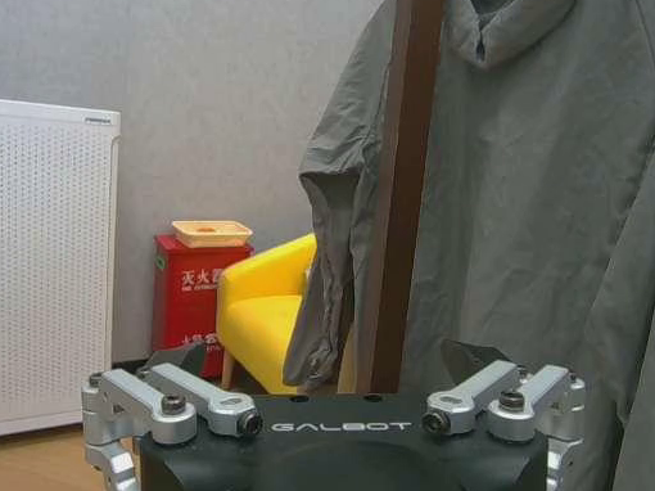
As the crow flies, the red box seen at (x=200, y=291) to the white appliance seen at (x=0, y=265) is 0.7m.
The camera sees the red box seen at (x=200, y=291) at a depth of 1.8m.
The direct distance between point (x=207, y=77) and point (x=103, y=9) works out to 0.4m.
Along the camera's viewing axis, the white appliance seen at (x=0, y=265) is 1.3m out.
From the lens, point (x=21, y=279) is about 1.4m away.
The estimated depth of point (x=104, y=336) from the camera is 1.5m.
